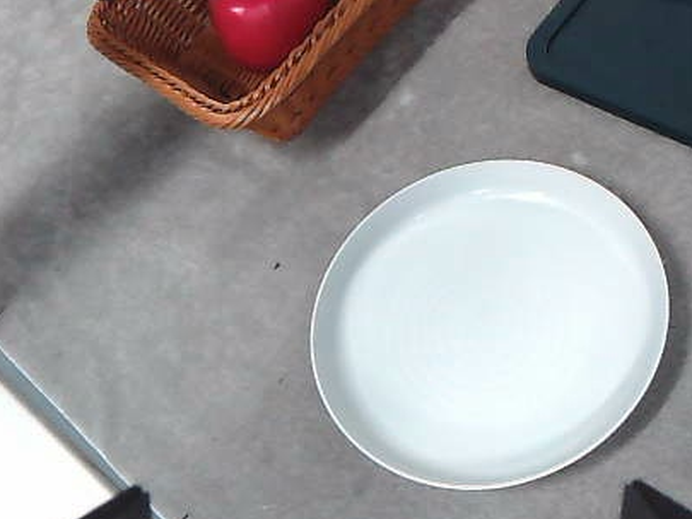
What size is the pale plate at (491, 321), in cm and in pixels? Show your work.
Real size ≈ 18.5 cm
Edge pixels: (311, 325), (668, 325)
Apparent size = 668 - 311 = 357 px
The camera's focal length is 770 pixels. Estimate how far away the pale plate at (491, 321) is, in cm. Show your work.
Distance from the camera = focal length × real size / apparent size = 770 × 18.5 / 357 = 39.9 cm
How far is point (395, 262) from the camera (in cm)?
44.0
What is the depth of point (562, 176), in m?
0.412
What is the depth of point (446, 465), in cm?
37.8
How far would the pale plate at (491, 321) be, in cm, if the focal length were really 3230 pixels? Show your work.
Distance from the camera = focal length × real size / apparent size = 3230 × 18.5 / 357 = 167.4 cm
